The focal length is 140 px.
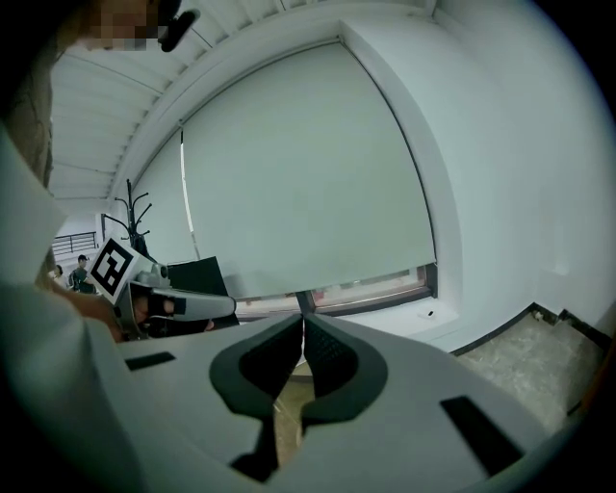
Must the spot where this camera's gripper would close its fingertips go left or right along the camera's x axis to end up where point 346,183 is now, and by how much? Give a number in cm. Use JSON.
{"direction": "right", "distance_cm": 22.1}

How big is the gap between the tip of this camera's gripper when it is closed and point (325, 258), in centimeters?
74.6

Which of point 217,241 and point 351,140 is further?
point 217,241

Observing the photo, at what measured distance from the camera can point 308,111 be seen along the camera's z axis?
0.736 m

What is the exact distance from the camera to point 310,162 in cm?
78.6

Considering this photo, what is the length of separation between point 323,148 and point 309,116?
264 mm

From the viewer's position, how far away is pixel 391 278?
3.296 feet

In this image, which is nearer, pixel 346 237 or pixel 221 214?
pixel 346 237

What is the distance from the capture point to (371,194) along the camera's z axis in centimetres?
73.9

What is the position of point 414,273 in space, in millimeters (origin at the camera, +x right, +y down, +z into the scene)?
(822, 222, 965)

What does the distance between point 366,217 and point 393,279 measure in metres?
0.585

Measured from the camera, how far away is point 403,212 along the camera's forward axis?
2.330 feet

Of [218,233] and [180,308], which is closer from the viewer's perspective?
[180,308]

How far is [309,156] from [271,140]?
0.959 ft

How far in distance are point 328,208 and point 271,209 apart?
0.349 m

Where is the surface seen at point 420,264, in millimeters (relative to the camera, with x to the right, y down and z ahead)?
(654, 112, 721)

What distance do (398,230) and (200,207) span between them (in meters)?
1.425

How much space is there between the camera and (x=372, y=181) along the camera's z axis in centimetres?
72.6

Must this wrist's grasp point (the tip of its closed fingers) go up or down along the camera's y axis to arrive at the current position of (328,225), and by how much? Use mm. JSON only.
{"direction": "up", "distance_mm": 162}

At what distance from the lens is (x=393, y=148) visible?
26.41 inches

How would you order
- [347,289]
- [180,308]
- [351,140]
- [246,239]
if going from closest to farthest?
[180,308], [351,140], [246,239], [347,289]

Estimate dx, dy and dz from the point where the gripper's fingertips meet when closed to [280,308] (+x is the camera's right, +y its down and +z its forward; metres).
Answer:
(-0.225, 0.496, 1.086)

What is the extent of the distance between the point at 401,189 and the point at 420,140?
28.7 centimetres

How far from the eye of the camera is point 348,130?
0.709 meters

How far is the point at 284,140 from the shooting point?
798 mm

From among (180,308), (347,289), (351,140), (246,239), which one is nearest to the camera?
(180,308)

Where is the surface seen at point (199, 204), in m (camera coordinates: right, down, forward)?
(-0.883, -0.332, 1.017)
